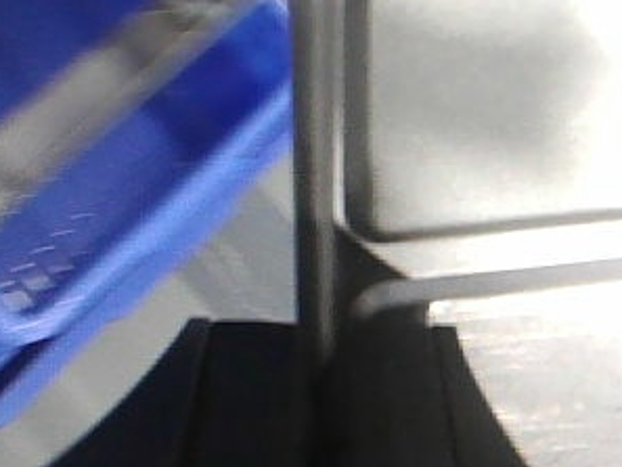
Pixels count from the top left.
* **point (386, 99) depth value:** 12 cm.
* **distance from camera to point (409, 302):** 11 cm.
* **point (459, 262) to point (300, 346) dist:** 3 cm.
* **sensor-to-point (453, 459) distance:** 9 cm.
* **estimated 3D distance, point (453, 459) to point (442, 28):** 6 cm.
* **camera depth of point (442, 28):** 12 cm.
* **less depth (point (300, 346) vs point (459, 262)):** Point (300, 346).
